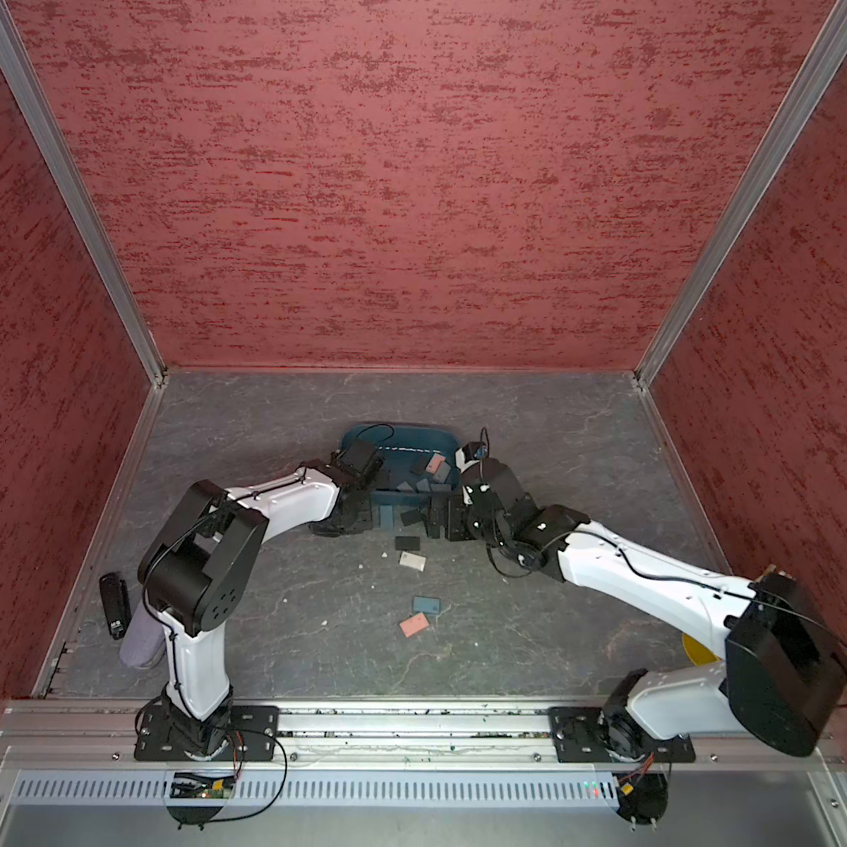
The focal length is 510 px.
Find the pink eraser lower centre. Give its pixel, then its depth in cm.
(418, 623), 85.4 cm
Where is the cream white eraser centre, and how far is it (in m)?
(411, 559), 0.930 m
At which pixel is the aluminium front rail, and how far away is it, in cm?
(315, 737), 76.6 cm
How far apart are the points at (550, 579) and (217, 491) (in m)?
0.40
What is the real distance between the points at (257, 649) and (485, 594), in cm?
39.6
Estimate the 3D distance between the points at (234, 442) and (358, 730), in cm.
60.3
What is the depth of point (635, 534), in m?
0.97
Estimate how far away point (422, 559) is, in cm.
92.6
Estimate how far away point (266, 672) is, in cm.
81.3
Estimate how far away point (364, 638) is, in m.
0.85
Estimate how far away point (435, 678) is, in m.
0.81
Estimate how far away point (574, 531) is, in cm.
59.5
